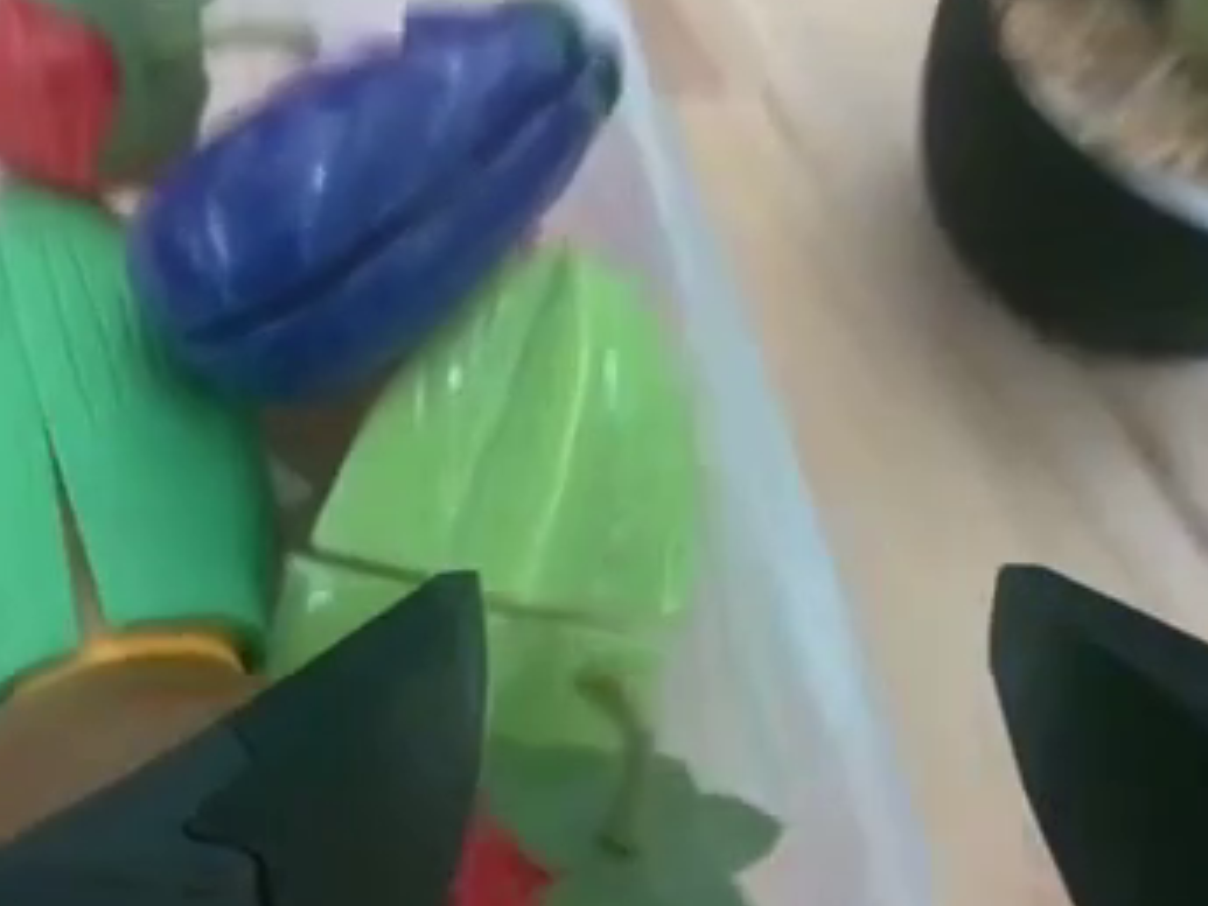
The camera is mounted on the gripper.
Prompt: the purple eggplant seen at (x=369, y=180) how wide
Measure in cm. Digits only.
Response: 3.4

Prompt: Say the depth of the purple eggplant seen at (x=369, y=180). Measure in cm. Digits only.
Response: 13.2

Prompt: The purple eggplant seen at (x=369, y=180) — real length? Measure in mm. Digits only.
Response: 69

